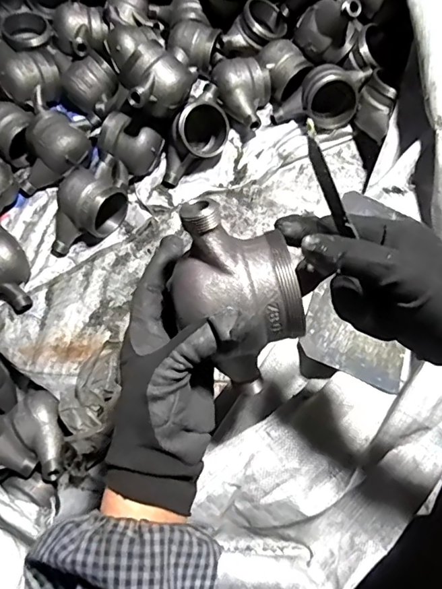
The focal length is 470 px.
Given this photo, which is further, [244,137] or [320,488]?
[244,137]

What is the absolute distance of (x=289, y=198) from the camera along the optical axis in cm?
75.1

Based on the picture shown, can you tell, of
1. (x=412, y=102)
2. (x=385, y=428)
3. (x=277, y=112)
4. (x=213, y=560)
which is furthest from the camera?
(x=277, y=112)

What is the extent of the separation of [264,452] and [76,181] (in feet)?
1.489

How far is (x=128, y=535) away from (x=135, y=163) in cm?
56.4

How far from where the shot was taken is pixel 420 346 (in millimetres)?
304

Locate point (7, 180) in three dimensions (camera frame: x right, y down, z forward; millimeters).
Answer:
(-317, -170, 699)

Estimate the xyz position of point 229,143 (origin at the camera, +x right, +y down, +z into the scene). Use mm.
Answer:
(14, -243, 760)

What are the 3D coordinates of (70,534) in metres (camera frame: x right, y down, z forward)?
(-0.084, 0.134, 0.262)

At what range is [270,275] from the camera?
29.8cm

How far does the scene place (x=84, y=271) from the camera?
710mm

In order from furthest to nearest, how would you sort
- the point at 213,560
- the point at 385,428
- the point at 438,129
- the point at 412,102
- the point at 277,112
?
1. the point at 277,112
2. the point at 412,102
3. the point at 438,129
4. the point at 385,428
5. the point at 213,560

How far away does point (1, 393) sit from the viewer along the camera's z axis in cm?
70.8

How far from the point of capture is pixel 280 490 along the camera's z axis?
17.88 inches

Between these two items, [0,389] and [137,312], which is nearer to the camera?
[137,312]

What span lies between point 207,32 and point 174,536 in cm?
76.1

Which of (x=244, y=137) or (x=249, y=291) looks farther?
(x=244, y=137)

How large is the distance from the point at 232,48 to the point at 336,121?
216mm

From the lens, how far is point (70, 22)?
76.9cm

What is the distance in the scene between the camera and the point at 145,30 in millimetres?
767

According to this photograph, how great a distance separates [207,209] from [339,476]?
31.7cm

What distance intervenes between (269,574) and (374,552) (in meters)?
0.102

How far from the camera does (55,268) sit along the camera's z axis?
71.2 cm
